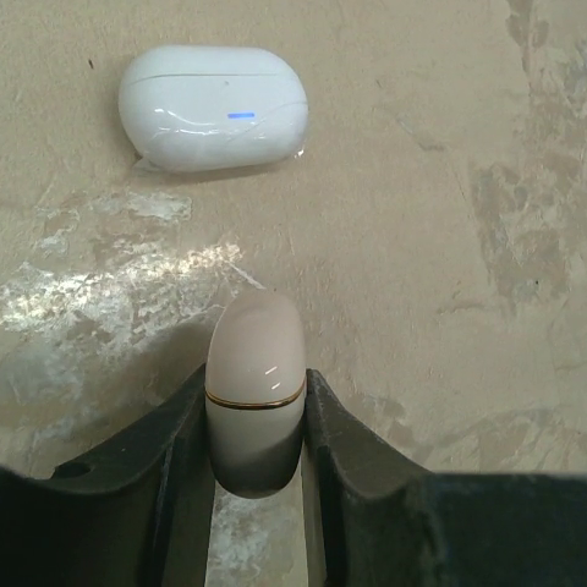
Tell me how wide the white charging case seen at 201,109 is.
4 centimetres
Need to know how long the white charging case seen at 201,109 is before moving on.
6 centimetres
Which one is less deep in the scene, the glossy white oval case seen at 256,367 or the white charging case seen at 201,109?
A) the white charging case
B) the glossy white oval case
B) the glossy white oval case
